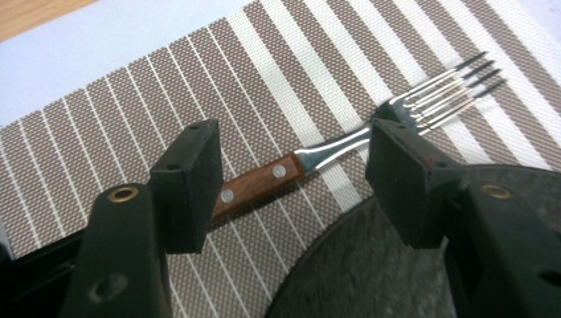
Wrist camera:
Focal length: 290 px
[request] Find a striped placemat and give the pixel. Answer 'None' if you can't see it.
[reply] (132, 105)
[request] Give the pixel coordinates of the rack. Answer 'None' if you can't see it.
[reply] None
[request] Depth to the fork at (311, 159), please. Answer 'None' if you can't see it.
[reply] 5.9 inches.
